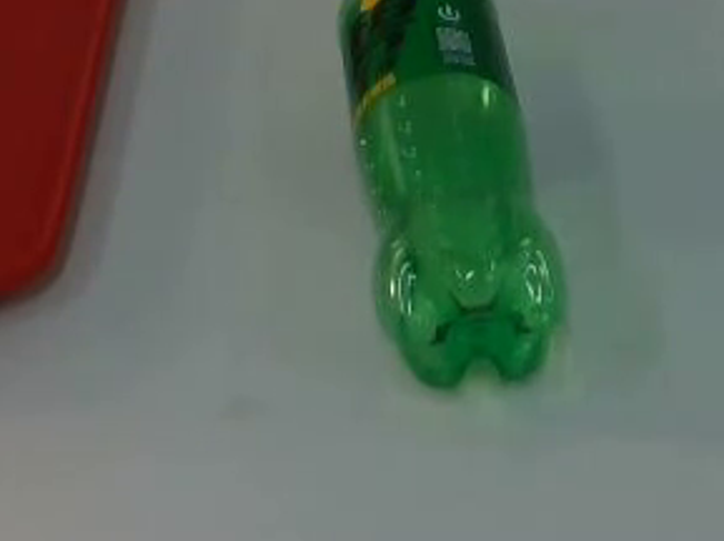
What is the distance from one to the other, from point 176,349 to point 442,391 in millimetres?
94

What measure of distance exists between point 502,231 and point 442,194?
26mm

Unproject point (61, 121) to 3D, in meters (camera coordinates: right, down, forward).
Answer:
(-0.116, -0.057, 0.612)

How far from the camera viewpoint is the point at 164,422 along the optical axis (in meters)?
0.51

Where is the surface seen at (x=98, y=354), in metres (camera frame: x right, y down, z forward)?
(-0.090, 0.029, 0.533)

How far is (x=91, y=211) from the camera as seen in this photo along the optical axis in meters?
0.58

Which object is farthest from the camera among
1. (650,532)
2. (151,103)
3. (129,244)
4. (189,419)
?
(151,103)

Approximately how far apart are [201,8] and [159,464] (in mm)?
238

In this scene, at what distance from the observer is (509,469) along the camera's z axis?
18.89 inches

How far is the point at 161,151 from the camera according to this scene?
60.1 centimetres

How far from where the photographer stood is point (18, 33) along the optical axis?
25.73 inches

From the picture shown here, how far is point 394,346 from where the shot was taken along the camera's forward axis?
0.52m

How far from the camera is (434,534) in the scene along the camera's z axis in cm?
46.6

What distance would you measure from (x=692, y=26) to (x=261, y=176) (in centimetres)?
18.8

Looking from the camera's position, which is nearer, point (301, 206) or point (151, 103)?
point (301, 206)

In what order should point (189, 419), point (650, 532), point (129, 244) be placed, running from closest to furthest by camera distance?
point (650, 532), point (189, 419), point (129, 244)

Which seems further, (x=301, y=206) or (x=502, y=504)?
(x=301, y=206)

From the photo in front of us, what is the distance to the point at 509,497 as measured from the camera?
0.47m

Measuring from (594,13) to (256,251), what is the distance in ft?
0.60

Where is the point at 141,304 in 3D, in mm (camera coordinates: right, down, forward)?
(-77, 12, 547)

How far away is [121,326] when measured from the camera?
1.773 feet

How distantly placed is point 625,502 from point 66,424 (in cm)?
18.6
